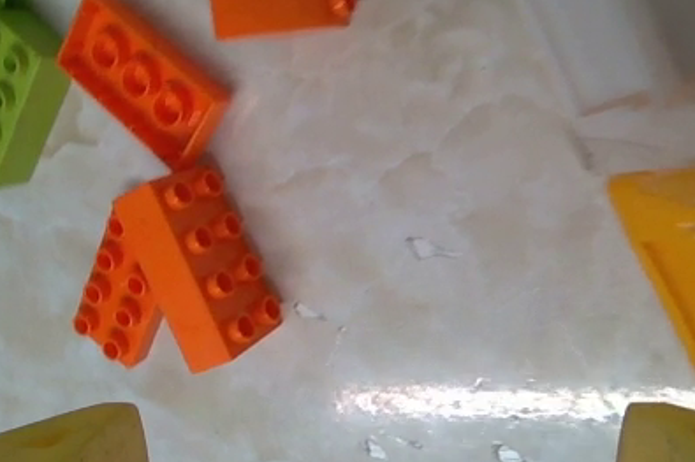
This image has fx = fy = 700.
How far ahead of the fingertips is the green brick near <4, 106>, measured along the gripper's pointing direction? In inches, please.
Still 6.6 in.

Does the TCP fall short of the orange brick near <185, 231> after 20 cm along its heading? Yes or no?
no

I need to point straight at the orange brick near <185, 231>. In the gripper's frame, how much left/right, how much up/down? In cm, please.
You'd move 6.3 cm left and 4.1 cm down.

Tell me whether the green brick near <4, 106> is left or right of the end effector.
I'm going with left.

